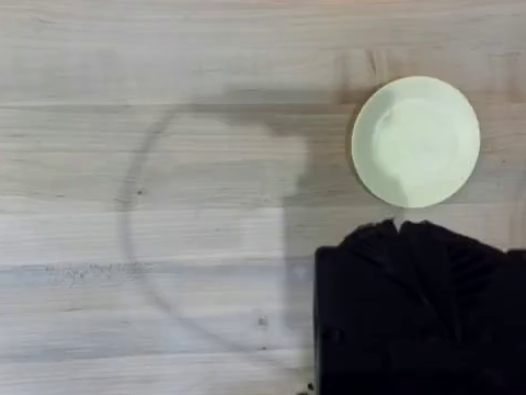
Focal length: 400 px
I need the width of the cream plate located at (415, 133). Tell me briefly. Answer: The physical width of the cream plate located at (415, 133) comes out to 0.114 m.
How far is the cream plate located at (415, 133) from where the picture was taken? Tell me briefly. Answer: In this image, the depth of the cream plate located at (415, 133) is roughly 0.354 m.
